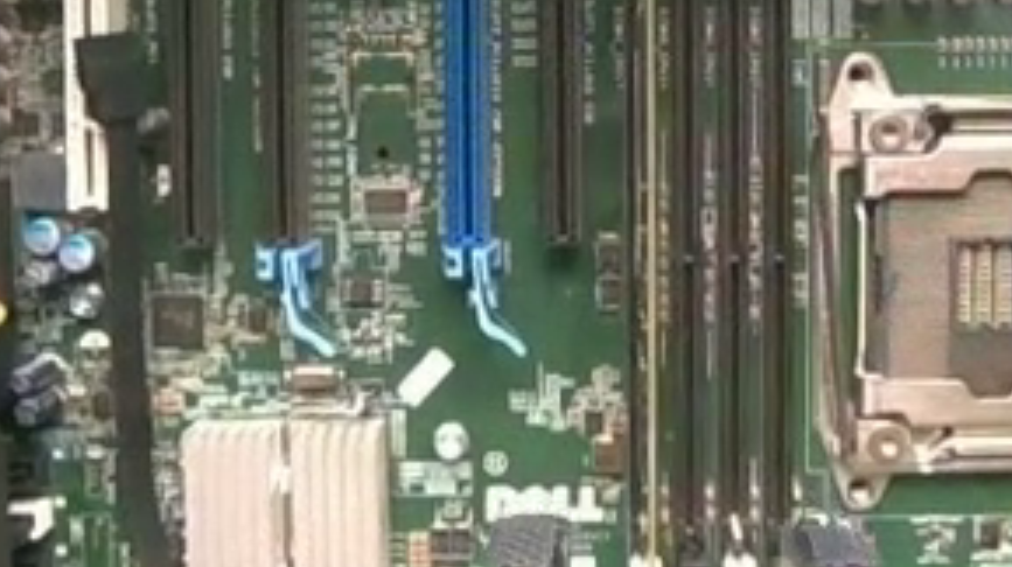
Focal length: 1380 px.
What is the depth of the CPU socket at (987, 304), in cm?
30.9
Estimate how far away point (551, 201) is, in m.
0.31
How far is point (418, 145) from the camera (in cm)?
31.2
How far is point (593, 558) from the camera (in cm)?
31.5
